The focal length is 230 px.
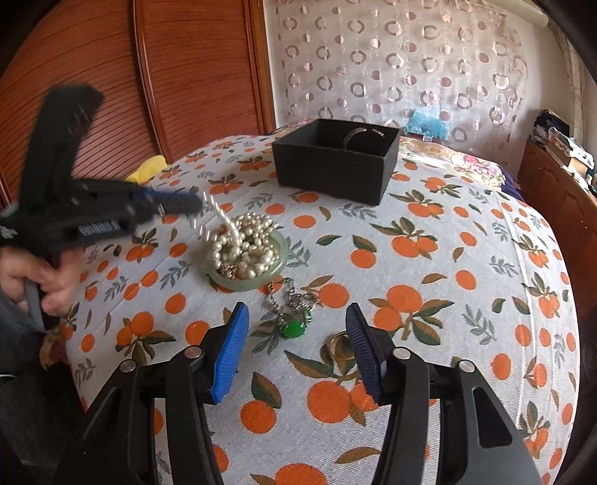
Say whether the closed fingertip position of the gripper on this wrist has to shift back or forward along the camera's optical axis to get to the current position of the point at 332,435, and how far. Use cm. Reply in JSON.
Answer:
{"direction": "back", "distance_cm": 3.5}

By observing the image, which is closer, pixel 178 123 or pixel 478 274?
pixel 478 274

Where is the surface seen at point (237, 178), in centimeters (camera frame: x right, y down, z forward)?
(-8.4, -10.3, 30.5)

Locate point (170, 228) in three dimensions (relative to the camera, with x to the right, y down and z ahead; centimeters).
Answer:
(-14.8, -2.7, 23.9)

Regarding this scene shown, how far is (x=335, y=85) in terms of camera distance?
65.63 inches

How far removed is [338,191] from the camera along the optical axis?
24.0 cm

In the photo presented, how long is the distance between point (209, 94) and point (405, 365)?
1.235 meters

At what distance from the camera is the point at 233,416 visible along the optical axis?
105 millimetres

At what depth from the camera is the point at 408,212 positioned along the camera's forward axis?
0.717 feet

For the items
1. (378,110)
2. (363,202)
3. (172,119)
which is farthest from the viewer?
(378,110)

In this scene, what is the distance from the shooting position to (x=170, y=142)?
80.3cm

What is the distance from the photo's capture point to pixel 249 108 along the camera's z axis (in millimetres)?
1150

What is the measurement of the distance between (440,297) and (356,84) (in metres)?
2.113

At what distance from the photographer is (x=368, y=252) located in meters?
0.186

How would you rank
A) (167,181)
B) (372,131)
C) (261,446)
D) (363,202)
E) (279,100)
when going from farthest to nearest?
1. (279,100)
2. (167,181)
3. (372,131)
4. (363,202)
5. (261,446)

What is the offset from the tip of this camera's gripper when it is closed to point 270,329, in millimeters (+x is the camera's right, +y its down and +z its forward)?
(-19, 16, 17)

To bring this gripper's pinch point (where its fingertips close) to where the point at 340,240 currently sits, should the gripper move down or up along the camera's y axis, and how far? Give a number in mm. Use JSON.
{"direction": "up", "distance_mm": 47}

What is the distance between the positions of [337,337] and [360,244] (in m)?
0.086

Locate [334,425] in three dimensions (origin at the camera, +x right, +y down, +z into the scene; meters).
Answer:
(0.020, 0.096, 0.099)

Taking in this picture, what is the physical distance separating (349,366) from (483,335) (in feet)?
0.341

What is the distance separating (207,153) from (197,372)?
0.448 metres

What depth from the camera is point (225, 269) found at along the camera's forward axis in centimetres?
17.6

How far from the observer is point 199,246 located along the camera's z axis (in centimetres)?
21.2

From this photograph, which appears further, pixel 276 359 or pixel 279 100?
pixel 279 100

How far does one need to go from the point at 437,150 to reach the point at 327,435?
1.398 metres

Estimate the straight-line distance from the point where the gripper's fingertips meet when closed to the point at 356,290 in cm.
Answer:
5.3
